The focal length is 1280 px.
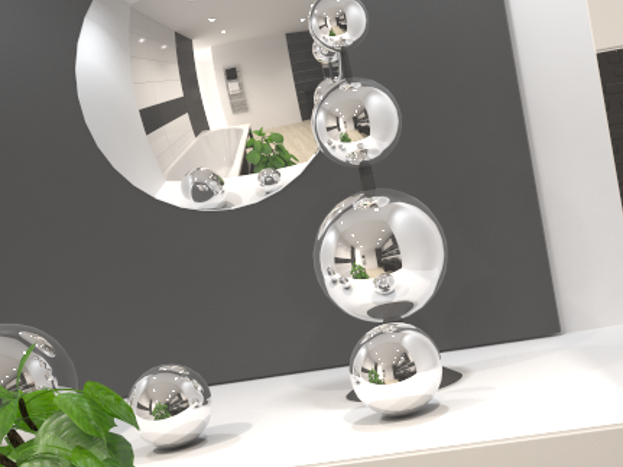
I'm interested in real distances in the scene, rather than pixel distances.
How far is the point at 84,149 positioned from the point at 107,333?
1.39 feet

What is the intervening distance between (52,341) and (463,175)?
0.91m

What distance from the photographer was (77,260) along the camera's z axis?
3.03 meters

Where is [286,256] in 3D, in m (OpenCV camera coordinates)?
(-0.05, 0.05, 2.89)

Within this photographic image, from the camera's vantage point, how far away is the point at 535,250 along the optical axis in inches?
107

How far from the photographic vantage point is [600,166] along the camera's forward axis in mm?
2694

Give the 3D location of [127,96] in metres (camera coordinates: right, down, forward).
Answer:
(-0.40, -0.31, 2.91)

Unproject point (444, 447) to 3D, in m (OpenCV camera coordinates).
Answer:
(0.21, 0.33, 1.98)

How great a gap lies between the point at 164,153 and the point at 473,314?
2.54 feet

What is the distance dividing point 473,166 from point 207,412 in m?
0.81

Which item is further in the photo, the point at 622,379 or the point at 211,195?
the point at 211,195

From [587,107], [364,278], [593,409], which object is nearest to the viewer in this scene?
[593,409]

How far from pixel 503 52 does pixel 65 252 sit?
43.6 inches

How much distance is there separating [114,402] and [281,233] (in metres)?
1.01

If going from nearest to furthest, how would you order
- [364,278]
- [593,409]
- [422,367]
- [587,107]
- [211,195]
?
1. [593,409]
2. [422,367]
3. [364,278]
4. [587,107]
5. [211,195]

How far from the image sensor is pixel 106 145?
2966mm

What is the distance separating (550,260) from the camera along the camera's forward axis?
2.75 meters

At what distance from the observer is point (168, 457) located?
2311 millimetres

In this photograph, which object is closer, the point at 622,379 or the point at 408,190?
the point at 622,379

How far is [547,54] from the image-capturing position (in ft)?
8.85

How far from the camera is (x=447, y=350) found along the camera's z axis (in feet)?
9.28

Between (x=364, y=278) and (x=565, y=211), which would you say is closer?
(x=364, y=278)

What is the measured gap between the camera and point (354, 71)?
2794mm
